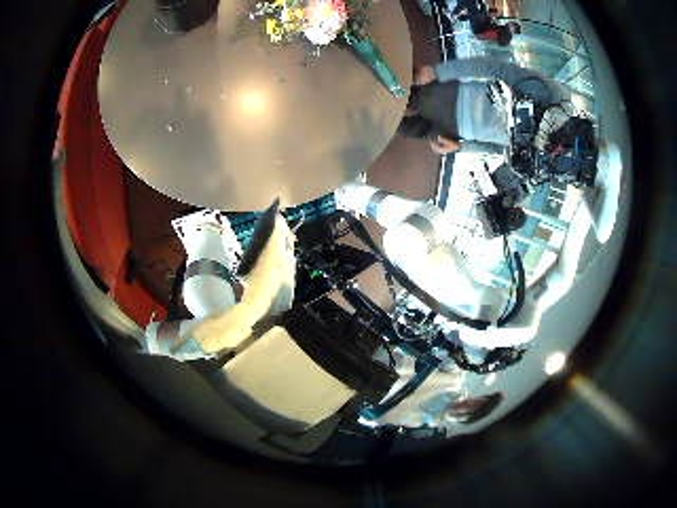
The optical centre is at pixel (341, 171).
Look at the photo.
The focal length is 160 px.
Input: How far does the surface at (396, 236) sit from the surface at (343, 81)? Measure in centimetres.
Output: 36.8
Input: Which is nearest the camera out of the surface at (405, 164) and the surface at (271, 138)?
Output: surface at (271, 138)
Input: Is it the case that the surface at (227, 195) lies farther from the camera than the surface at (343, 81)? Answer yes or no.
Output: no
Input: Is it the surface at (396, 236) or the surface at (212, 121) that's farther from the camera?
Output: surface at (396, 236)
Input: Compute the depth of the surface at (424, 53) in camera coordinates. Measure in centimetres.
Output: 184.4
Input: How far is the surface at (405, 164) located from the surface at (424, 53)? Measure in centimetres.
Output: 169.2
